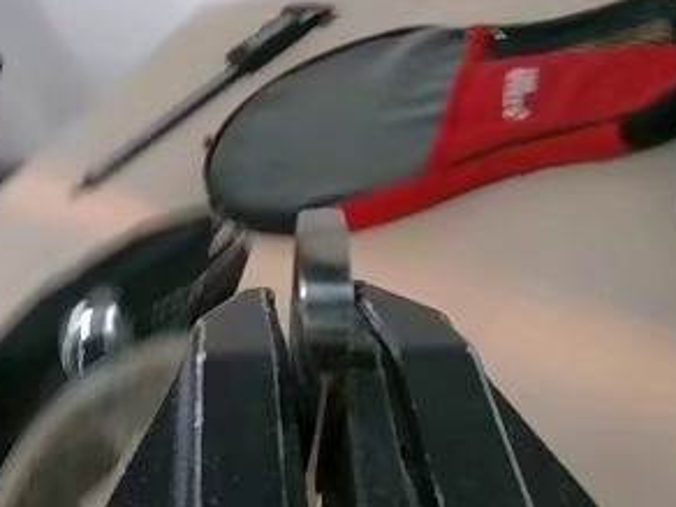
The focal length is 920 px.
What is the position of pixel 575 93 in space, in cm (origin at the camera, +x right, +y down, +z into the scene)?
(11.2, -7.7, 45.3)

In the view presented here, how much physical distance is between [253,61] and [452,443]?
0.647 meters

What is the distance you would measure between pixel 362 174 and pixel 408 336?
0.403 m

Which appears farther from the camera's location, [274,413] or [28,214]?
[28,214]

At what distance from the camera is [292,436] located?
68mm

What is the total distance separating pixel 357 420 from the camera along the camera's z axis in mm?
72

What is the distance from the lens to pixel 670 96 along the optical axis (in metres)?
0.424

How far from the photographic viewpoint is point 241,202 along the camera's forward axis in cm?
51.0

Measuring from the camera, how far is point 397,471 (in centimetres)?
6.8

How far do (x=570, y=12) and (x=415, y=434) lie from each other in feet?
1.672

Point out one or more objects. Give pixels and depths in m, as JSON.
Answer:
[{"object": "spoon", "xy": [322, 265], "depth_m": 0.078}]

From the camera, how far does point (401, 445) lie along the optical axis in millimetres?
70

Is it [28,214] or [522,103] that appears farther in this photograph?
[28,214]

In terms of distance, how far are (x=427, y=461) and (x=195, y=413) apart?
0.018m

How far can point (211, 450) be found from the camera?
0.065 m

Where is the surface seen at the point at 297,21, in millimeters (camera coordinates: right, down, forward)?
(-32, -179, 701)

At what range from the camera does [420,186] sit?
1.514 feet
